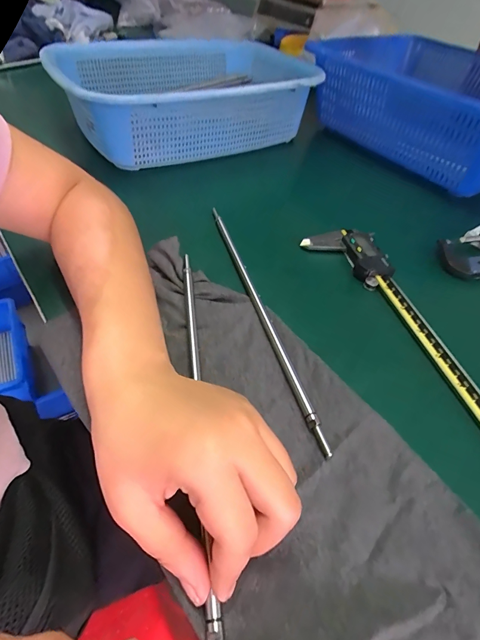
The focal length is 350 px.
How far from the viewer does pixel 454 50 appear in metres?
0.490

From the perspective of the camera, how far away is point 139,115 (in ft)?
1.205

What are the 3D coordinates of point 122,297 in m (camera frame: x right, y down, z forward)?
(-0.075, -0.015, 0.222)

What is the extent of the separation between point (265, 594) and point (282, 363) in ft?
0.433

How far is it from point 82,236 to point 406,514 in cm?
26.6

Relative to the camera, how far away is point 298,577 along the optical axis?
6.82 inches

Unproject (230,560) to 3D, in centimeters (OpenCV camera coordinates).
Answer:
(-0.4, 10.0, 14.6)

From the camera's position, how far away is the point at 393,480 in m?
0.204

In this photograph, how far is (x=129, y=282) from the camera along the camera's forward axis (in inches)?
9.33

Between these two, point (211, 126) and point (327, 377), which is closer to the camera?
point (327, 377)

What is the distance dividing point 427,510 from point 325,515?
0.058 metres

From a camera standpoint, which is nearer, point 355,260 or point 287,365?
point 287,365

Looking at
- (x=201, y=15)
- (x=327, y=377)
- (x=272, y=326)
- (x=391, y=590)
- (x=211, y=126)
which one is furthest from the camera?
(x=201, y=15)

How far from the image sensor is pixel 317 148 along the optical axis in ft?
1.770

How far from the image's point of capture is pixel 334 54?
1.410 feet

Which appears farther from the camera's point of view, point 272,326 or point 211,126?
point 211,126

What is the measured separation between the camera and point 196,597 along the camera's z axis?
158mm

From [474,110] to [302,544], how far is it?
0.421 meters

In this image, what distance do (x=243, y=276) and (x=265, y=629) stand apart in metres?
0.235

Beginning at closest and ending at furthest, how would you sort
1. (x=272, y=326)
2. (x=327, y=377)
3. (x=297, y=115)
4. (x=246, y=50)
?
(x=327, y=377) < (x=272, y=326) < (x=297, y=115) < (x=246, y=50)

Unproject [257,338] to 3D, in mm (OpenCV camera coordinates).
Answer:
(13, 14, 270)

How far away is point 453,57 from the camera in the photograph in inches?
19.71

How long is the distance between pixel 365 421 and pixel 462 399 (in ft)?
0.271
